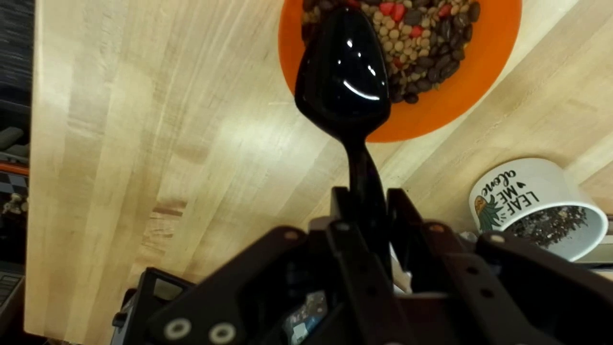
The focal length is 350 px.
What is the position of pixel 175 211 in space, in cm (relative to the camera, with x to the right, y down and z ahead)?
(-12.3, 3.6, 32.8)

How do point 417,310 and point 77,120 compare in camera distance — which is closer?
point 417,310

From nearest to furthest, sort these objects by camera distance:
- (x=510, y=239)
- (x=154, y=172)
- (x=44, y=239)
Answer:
(x=510, y=239) < (x=154, y=172) < (x=44, y=239)

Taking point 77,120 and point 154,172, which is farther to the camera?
point 154,172

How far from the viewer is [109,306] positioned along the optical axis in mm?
443

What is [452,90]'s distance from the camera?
209 mm

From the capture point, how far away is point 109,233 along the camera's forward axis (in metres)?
0.350

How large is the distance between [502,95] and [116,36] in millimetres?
261

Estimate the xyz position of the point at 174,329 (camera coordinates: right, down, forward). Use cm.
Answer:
(-3.0, 3.5, 7.9)

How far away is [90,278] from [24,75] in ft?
4.267

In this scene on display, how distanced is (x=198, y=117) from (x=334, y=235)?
178 mm

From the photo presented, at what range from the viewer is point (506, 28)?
0.598 feet

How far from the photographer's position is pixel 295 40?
0.196 m

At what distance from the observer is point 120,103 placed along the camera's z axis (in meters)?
0.254

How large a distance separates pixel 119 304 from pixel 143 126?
288mm

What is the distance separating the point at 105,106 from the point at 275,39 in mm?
135

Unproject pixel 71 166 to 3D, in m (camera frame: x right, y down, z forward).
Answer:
(-0.197, -0.005, 0.294)

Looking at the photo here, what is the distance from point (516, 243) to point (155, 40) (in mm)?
224

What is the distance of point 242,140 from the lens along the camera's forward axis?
27.4cm

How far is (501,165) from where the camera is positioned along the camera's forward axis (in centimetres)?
28.2

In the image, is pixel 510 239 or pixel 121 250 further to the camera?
pixel 121 250

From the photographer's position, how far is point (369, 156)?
0.551 feet

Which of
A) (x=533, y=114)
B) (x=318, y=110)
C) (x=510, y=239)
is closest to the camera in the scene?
(x=510, y=239)
